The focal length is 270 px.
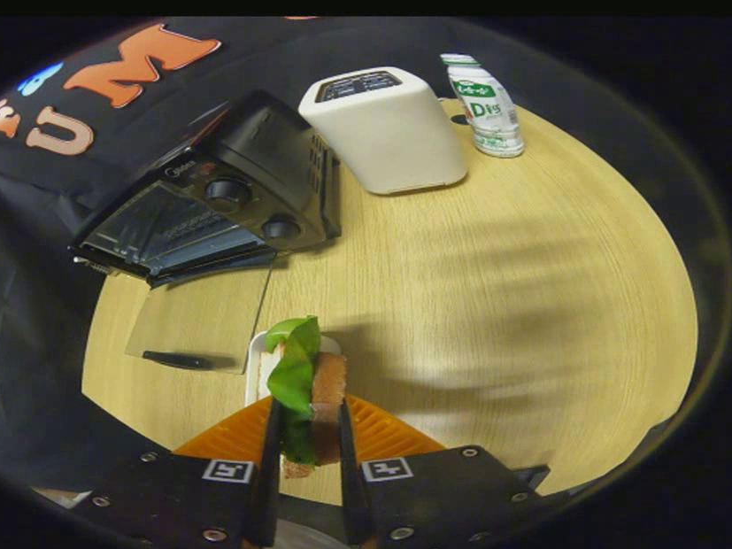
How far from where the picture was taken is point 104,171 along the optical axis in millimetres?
525

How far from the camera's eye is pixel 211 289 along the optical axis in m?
0.32

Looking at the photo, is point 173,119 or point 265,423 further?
point 173,119

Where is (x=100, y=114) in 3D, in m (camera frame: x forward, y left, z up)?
(0.303, 0.670, 0.525)

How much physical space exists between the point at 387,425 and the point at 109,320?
0.67m

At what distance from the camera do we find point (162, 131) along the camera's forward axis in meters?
0.45

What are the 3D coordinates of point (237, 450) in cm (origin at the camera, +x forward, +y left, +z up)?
(7.3, 4.3, -6.8)

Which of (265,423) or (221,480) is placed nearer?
(221,480)

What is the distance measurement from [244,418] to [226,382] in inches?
7.51

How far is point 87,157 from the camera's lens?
1.384 feet

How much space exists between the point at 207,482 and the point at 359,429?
0.07 meters

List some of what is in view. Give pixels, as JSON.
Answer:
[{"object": "black toaster oven", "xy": [239, 190]}, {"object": "white box-shaped appliance", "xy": [389, 128]}, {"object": "small white plate", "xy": [253, 367]}, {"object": "green label", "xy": [487, 108]}, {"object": "round wooden table", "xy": [487, 305]}]

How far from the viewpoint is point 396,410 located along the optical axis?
20.2cm

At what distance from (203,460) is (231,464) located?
0.01m

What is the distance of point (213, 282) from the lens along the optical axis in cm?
31.8

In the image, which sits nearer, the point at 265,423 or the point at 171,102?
the point at 265,423

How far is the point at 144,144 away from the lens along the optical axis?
480 mm

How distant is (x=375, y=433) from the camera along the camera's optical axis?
0.10 m
